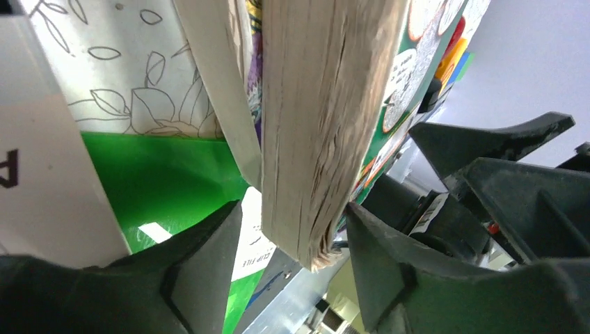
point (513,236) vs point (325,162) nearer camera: point (325,162)
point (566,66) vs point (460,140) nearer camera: point (460,140)
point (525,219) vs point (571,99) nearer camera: point (525,219)
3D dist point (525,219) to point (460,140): 10 centimeters
